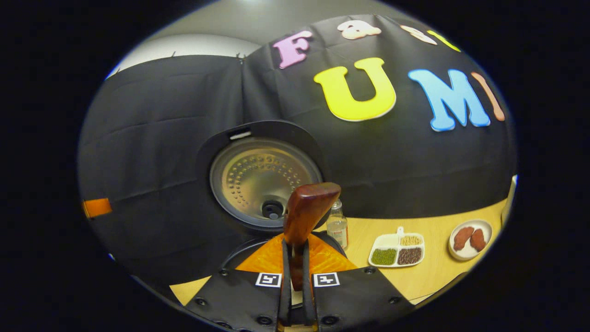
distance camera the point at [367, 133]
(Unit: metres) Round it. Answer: That's 0.54 m.
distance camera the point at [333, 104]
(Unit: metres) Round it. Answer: That's 0.56 m.
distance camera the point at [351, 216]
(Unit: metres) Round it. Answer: That's 0.64 m.
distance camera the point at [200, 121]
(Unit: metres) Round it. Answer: That's 0.73 m.
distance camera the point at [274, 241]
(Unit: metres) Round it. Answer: That's 0.11 m.
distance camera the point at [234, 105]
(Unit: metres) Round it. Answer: That's 0.79 m.
